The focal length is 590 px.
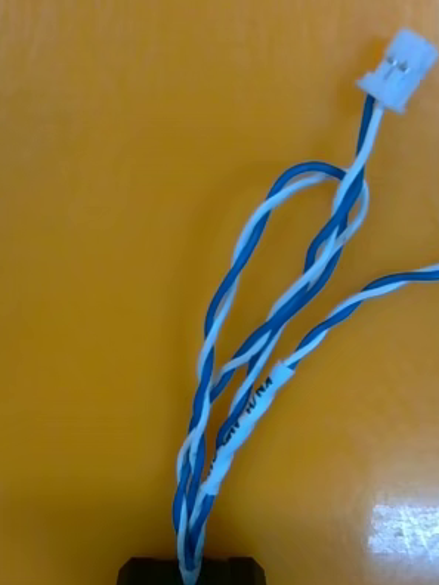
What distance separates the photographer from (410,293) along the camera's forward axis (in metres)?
0.085

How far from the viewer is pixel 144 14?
0.239ft

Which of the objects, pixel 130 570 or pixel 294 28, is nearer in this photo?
pixel 294 28

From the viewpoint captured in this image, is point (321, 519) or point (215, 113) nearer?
point (215, 113)

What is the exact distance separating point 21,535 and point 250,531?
0.039 metres

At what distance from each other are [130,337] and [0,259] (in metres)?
0.022

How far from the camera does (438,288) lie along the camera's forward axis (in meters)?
0.085

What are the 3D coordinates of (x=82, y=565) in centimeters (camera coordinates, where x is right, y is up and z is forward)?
(-2.4, -4.7, 9.9)

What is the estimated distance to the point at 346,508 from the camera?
97 mm

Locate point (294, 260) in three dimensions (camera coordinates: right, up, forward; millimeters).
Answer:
(11, 4, 83)

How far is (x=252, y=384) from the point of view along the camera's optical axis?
0.088 m

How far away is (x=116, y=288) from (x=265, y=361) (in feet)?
0.080

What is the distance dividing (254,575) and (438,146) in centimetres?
7.2

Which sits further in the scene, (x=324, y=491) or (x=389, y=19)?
(x=324, y=491)

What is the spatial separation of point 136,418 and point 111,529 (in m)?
0.022

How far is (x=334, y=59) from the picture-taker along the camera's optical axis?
75mm

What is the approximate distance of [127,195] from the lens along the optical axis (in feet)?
0.262

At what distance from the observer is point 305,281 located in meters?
0.084

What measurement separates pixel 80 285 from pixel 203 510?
1.62 inches

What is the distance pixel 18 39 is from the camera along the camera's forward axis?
0.073 m

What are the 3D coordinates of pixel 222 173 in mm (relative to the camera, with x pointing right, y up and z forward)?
(0, 16, 79)
